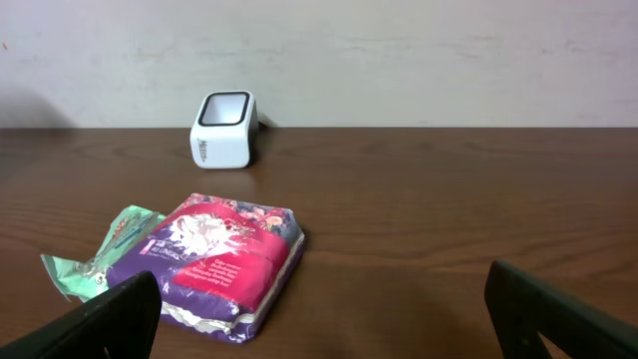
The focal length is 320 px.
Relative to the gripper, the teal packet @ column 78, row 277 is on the left.
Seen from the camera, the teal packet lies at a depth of 26.9 cm.
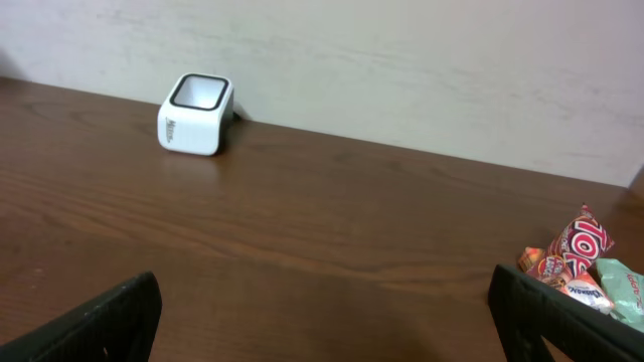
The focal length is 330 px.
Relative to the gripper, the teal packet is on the right.
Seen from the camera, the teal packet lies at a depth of 32.5 cm.
